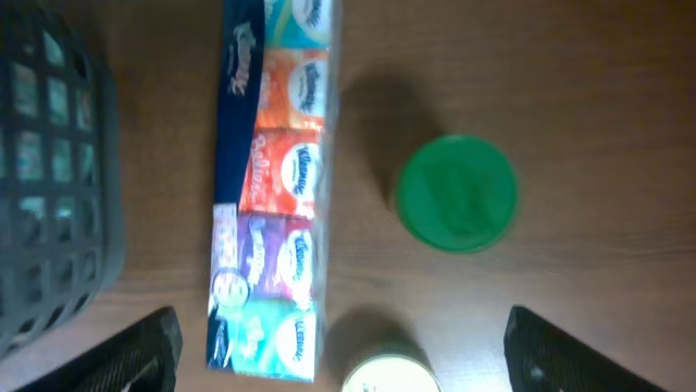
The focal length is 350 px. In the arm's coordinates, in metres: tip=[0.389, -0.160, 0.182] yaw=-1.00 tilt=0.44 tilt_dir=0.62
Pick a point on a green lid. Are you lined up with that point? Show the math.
Green lid: at (458, 184)
Going straight down, the gripper lands at: (351, 241)
Gap right in the image ≈ 0.060 m
Gap up in the image ≈ 0.041 m
Image right, in the arm's axes = (cos(yaw), sin(yaw)) = (cos(-1.00), sin(-1.00)) = (0.540, -0.841)
Image up, in the arm's axes = (-sin(yaw), cos(yaw)) = (0.841, 0.540)
Move = gap right × image right + gap up × image up = 0.060 × (0.540, -0.841) + 0.041 × (0.841, 0.540) = (0.067, -0.028) m
Goal = tip + move = (0.389, -0.160) + (0.067, -0.028) = (0.456, -0.188) m
Distance to move = √(0.067² + (-0.028)²) = 0.073 m
Lined up (within 0.02 m)? 0.073 ≥ 0.02, so no
